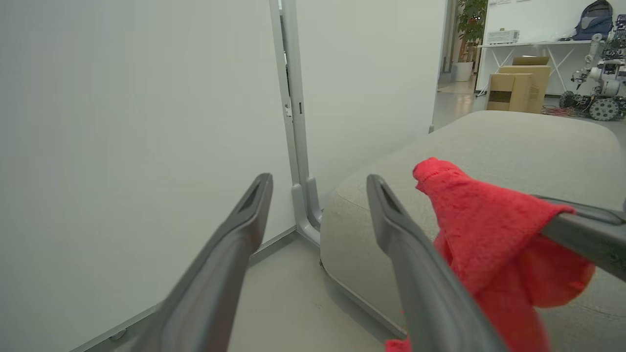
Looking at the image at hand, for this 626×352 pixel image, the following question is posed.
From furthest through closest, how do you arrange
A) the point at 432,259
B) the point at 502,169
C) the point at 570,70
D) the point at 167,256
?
the point at 570,70, the point at 167,256, the point at 502,169, the point at 432,259

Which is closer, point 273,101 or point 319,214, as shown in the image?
point 273,101

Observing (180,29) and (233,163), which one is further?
(233,163)

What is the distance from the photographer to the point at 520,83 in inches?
82.98

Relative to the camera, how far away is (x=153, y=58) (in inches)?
18.30

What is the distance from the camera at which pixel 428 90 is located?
4.181ft

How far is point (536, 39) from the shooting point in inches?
114.05

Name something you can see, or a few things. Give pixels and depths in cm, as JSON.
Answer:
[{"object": "white worktable", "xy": [538, 44], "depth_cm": 289.0}, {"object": "grey sofa cushion", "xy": [514, 142], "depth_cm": 67.7}]

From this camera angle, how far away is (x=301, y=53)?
0.697 metres

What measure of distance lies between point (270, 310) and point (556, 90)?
4.150 m

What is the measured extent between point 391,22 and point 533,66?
225.8 centimetres

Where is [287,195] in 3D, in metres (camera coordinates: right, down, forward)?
(-0.085, 0.094, 0.801)

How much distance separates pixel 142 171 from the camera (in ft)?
1.650

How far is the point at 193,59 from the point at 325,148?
1.641 feet

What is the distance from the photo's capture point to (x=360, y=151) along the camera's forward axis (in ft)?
3.330

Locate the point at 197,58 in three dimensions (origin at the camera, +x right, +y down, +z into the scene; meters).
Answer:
(-0.255, -0.241, 0.519)

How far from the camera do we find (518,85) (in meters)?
2.122

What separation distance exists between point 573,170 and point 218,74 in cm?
83.1
